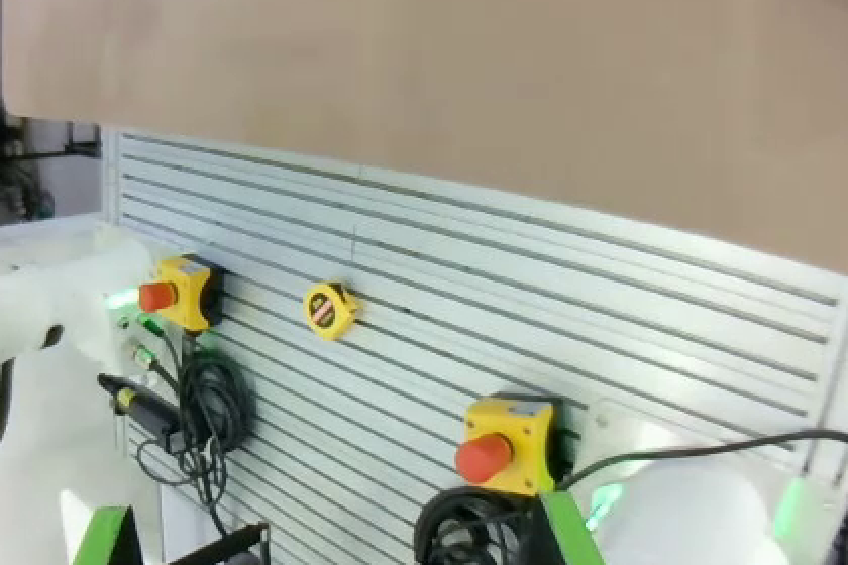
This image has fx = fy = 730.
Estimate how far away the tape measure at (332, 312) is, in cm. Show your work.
Physical size ≈ 6.2 cm
Opposite edges: (309, 289), (348, 328)
Size in pixels = sqrt((348 - 309)^2 + (328 - 289)^2) = 55 px
Depth = focal length * physical size / size in pixels = 730 * 6.2 / 55 = 82.3 cm
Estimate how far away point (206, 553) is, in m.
0.720
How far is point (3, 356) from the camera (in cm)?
88.1
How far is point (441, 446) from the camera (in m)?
0.751
